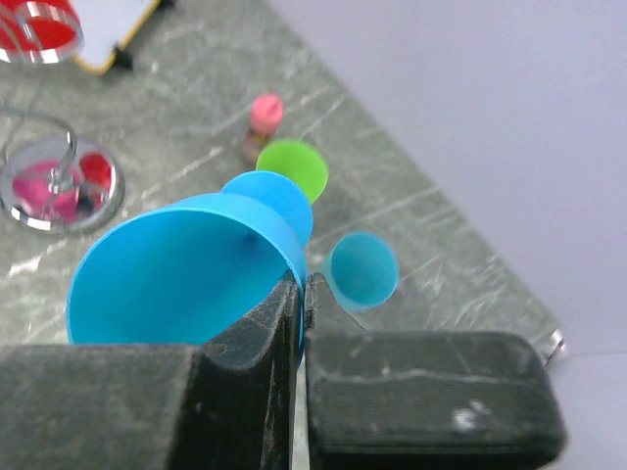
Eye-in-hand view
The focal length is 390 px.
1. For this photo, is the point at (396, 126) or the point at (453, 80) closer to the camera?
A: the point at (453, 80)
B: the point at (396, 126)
A
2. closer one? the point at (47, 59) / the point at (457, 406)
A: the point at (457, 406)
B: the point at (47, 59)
A
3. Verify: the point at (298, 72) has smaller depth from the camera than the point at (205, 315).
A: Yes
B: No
B
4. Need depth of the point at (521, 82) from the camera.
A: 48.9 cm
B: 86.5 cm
A
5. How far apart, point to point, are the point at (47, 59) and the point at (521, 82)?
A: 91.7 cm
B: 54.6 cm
B
